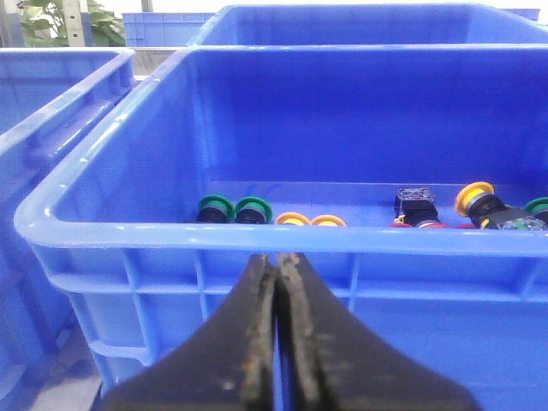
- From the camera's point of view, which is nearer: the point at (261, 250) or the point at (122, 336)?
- The point at (261, 250)
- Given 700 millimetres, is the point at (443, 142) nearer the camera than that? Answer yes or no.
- Yes
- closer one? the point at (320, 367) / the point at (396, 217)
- The point at (320, 367)
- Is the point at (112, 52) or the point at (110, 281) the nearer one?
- The point at (110, 281)
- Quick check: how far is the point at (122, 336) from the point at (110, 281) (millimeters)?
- About 41 millimetres
